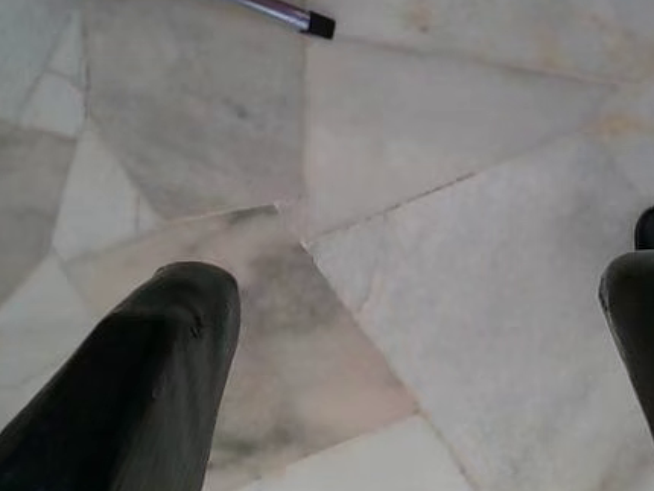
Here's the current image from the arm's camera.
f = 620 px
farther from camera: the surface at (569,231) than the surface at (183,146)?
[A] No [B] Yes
A
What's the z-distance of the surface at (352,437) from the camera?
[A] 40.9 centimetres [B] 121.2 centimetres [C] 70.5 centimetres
C
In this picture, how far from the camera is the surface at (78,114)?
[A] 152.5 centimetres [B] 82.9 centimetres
B
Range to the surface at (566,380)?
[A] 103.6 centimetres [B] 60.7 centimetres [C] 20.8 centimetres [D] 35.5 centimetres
B
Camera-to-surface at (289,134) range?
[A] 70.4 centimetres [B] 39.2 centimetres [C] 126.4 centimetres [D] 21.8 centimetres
A
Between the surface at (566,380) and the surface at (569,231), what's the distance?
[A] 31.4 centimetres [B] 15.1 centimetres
B
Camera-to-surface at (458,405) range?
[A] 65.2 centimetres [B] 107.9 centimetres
A
